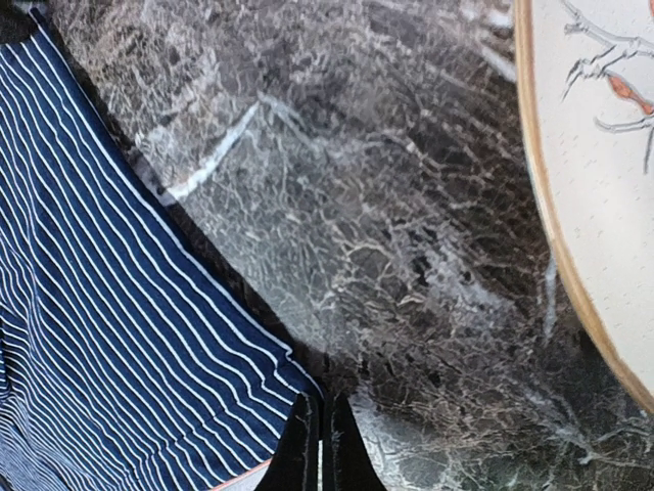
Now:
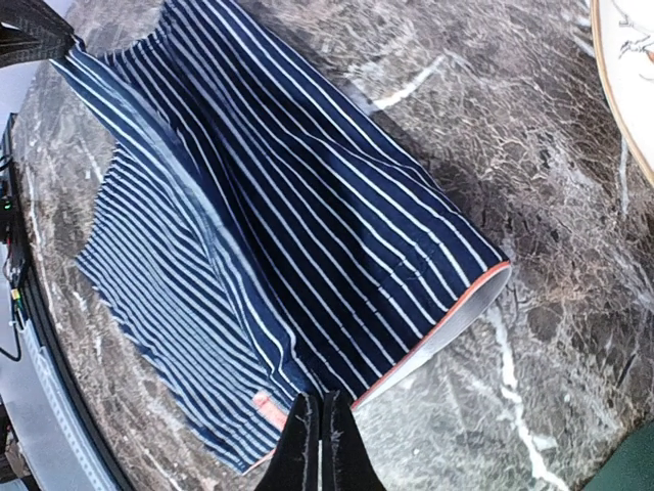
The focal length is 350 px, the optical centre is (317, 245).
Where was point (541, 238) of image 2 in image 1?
[413, 384]
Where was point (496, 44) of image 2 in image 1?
[342, 74]
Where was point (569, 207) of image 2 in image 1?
[459, 339]
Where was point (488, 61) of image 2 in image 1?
[329, 107]
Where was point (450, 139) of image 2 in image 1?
[268, 248]
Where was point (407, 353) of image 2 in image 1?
out of view
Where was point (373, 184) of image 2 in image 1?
[159, 337]
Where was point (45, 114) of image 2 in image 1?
out of view
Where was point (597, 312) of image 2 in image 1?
[496, 455]
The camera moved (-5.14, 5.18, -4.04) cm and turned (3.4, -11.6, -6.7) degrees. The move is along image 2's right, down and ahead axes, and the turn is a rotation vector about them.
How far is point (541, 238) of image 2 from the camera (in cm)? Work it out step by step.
In image 1: (413, 384)
Lens distortion: too large to triangulate
Depth ~ 12.4 cm
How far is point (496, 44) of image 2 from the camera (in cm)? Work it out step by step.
In image 1: (342, 74)
Lens distortion: too large to triangulate
Depth ~ 12.6 cm
